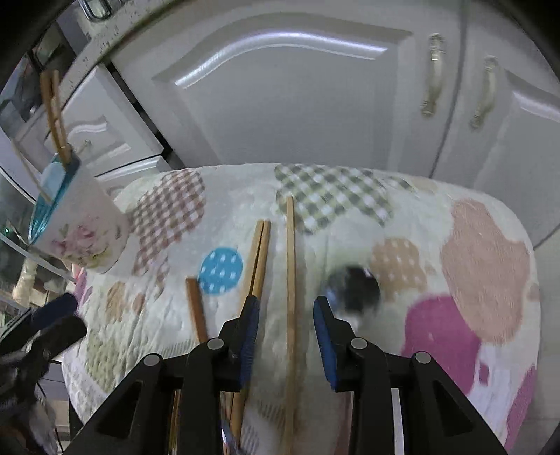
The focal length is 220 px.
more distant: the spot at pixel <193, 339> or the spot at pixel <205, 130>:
The spot at pixel <205, 130>
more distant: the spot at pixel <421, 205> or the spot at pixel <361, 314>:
The spot at pixel <421, 205>
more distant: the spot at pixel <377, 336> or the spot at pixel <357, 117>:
The spot at pixel <357, 117>
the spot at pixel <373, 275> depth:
5.6 in
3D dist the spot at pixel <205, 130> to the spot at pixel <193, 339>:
11.6 in
